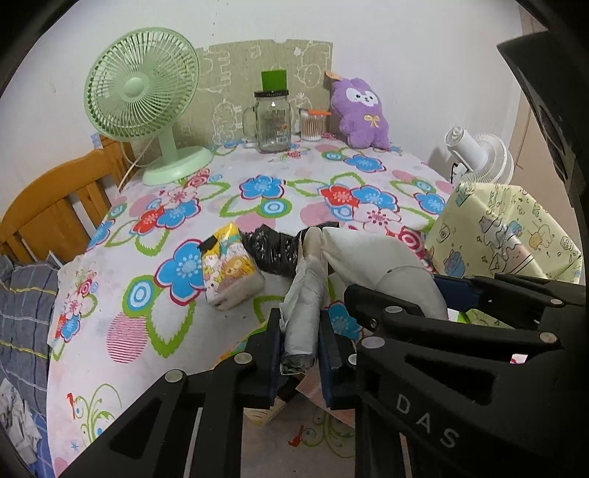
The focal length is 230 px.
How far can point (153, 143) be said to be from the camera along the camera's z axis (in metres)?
0.461

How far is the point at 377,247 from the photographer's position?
0.384ft

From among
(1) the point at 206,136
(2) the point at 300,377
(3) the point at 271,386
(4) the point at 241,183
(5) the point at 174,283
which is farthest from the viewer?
(1) the point at 206,136

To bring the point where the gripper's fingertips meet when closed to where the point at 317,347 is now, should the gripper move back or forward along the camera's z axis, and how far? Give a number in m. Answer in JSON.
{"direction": "back", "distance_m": 0.034}

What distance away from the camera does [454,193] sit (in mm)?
169

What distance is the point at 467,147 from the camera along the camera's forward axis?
511 mm

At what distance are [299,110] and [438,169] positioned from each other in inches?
25.04

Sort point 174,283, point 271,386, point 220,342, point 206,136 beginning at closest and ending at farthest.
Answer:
point 271,386 < point 220,342 < point 174,283 < point 206,136

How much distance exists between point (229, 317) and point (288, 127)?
406 millimetres

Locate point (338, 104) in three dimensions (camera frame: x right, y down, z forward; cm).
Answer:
(10.2, -37.4, 45.7)

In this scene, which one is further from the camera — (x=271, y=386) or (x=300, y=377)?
(x=300, y=377)

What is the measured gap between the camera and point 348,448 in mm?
112

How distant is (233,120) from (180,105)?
0.230 meters

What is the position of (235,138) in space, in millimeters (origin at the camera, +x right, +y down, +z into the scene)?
(-165, -317, 530)

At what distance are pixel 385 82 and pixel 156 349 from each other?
0.791 m

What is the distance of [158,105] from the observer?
254 millimetres

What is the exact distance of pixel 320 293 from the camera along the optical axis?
4.69 inches

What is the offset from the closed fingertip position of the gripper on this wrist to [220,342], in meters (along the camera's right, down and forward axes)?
(-0.063, 0.037, 0.042)

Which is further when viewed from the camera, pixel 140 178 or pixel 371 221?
pixel 140 178

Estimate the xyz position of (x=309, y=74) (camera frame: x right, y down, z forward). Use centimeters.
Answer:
(3.3, -47.4, 44.8)

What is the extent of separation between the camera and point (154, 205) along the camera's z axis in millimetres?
328

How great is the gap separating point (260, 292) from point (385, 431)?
174 millimetres

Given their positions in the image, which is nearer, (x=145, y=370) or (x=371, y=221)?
(x=145, y=370)

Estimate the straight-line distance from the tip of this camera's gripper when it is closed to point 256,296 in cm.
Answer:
8.3

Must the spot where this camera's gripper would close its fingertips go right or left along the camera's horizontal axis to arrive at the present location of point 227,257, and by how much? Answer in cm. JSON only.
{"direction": "left", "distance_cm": 5.9}

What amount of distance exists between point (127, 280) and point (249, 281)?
0.167 metres

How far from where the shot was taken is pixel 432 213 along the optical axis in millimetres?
299
